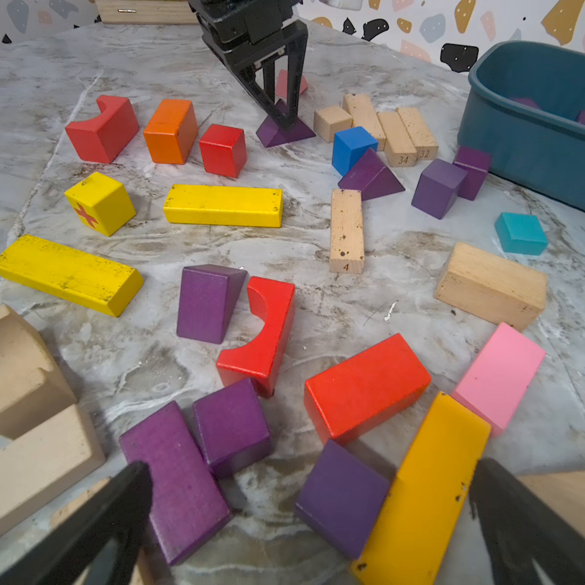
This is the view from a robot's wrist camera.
Is the direct distance between the plain wooden block near (x=487, y=285) and the gripper's fingertips over 20cm?
Answer: no
From the camera's view, to reach the purple block near (x=191, y=513), which way must the plain wooden block near (x=487, y=285) travel horizontally?
Answer: left
How do I get the purple block near (x=191, y=513) to the location of the purple cube near (x=344, y=490)? Answer in camera directions: left/right, up/down, forward/back.
Answer: 6.4cm right / 1.2cm up / 0.6cm back
